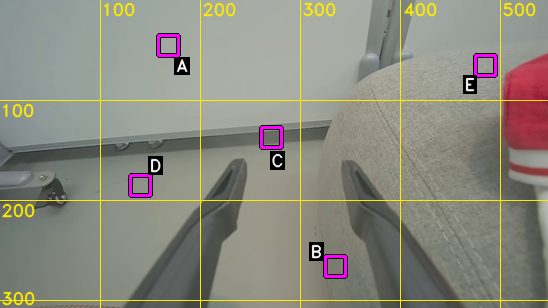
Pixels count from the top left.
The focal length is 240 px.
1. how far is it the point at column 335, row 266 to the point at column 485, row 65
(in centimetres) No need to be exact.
21 cm
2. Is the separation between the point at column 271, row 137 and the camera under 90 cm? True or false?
true
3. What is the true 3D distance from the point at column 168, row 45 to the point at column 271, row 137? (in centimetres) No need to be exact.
33 cm
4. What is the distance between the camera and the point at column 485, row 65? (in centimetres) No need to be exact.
17 cm
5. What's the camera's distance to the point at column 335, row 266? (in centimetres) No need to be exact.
22 cm
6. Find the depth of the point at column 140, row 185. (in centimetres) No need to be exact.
60 cm
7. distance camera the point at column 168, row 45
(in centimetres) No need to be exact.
46 cm
